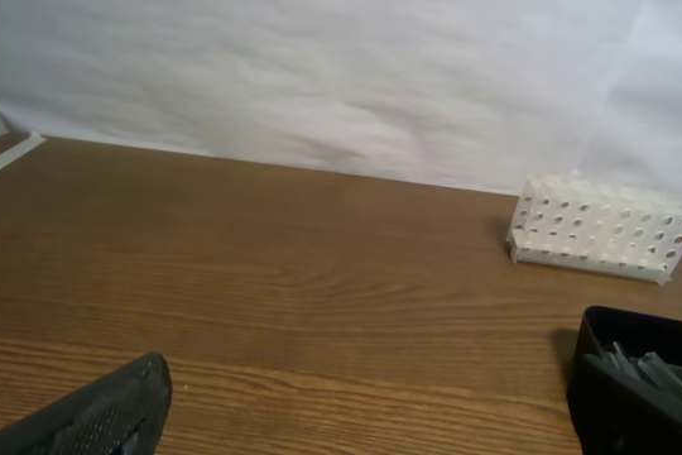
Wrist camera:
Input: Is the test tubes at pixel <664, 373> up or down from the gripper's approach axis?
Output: Down.
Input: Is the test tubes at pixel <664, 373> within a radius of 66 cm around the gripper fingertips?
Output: Yes.
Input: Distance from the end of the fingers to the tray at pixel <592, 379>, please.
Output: About 4.9 cm.
